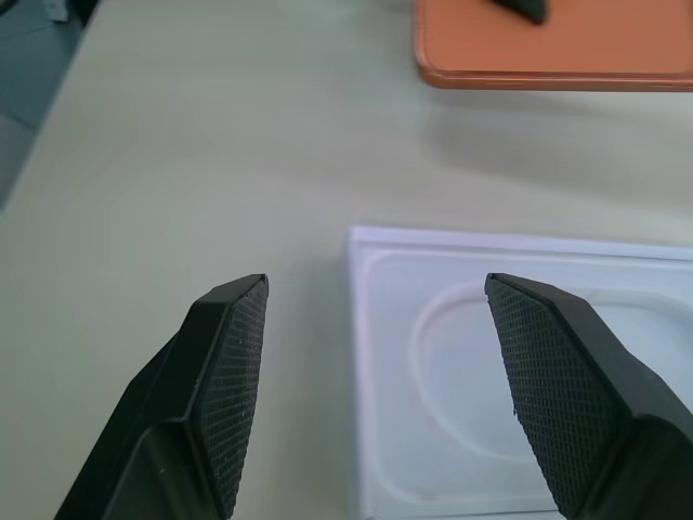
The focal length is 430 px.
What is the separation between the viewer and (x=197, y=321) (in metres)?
0.071

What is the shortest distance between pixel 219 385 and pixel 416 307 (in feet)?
0.349

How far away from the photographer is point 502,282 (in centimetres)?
9.6

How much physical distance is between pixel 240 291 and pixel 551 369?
0.057m

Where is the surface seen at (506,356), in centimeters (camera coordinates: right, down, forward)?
(3.7, 2.2, 9.4)

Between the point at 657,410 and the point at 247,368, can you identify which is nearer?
the point at 657,410

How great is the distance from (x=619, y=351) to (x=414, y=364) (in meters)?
0.088

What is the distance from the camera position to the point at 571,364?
0.216ft

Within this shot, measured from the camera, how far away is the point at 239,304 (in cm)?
7.6

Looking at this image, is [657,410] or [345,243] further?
[345,243]

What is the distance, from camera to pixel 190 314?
0.072 metres

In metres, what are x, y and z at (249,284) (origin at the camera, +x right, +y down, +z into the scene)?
(-0.019, 0.005, 0.089)

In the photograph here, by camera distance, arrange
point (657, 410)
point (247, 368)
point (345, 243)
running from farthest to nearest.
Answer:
point (345, 243) → point (247, 368) → point (657, 410)

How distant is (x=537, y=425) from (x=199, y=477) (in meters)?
0.058

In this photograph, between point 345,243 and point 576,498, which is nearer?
point 576,498

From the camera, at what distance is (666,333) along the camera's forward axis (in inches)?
7.05

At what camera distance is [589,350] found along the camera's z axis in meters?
0.064

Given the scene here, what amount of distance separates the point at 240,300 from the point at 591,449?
0.060 m

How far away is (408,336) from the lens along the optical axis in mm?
153

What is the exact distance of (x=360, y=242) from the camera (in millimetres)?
171

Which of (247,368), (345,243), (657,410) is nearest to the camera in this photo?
(657,410)

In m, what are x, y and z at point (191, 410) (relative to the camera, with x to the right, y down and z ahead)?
(-0.020, 0.020, 0.057)
